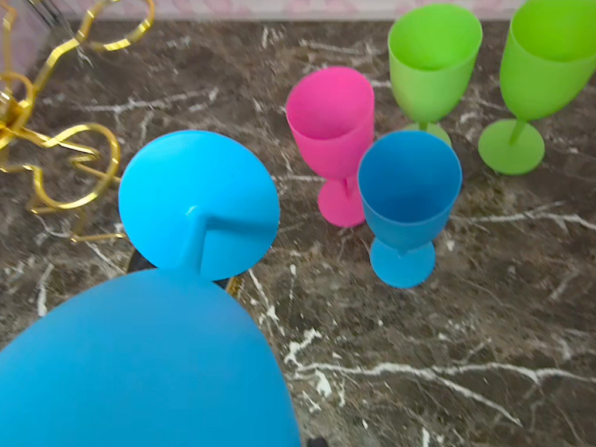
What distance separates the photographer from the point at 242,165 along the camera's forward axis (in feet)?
0.486

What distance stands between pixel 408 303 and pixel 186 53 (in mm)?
549

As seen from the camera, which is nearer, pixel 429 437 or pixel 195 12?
pixel 429 437

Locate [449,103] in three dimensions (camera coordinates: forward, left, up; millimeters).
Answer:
(401, -152, 113)

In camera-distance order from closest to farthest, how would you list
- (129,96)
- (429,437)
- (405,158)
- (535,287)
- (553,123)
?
1. (405,158)
2. (429,437)
3. (535,287)
4. (553,123)
5. (129,96)

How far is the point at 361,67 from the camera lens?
60.0 centimetres

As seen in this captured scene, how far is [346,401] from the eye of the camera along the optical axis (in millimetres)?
415

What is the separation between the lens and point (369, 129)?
0.372 m

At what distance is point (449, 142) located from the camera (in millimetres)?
513

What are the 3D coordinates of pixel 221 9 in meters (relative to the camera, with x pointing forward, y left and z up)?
(0.747, 0.144, 0.374)

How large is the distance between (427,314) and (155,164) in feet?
1.206

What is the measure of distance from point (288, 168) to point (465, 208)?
0.235 metres

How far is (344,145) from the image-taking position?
36.1 cm

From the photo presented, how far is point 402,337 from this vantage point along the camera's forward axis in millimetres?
429

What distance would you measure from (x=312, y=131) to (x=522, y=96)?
0.205m

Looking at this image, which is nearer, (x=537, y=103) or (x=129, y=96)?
(x=537, y=103)

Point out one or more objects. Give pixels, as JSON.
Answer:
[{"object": "bowl", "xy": [134, 432]}]

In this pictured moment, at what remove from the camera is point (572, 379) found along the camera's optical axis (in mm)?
380
